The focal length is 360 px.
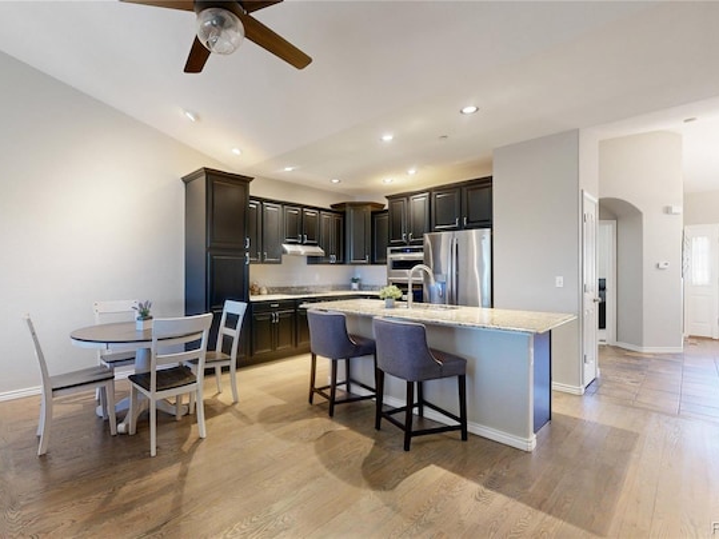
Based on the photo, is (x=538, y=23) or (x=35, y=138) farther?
(x=35, y=138)

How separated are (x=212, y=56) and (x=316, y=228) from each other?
3.24 metres

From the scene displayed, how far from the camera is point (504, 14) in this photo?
7.14 ft

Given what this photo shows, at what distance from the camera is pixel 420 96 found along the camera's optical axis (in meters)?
3.02

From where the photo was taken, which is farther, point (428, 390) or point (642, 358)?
point (642, 358)

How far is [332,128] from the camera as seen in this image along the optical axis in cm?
377

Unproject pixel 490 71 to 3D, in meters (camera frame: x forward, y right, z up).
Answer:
(2.59, 0.94, 1.42)

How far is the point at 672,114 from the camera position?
10.9 feet

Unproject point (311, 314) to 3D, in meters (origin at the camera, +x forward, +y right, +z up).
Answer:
(3.26, -0.42, -0.40)

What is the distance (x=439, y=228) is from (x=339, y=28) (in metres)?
3.09

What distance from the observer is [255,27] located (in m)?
2.05

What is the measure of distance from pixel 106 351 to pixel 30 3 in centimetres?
317

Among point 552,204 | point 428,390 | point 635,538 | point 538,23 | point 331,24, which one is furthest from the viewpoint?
point 552,204

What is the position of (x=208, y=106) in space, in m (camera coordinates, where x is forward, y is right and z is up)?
(3.90, -1.58, 1.72)

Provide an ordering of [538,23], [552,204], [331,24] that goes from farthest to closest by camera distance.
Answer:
[552,204]
[331,24]
[538,23]

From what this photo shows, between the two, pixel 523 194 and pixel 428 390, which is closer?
pixel 428 390

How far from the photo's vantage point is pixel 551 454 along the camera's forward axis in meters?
2.48

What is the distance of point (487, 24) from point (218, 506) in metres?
3.28

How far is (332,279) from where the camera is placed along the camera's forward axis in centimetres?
676

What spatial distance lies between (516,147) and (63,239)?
200 inches

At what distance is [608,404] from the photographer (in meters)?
3.35

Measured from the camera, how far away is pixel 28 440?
9.46 ft

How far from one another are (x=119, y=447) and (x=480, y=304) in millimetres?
3762
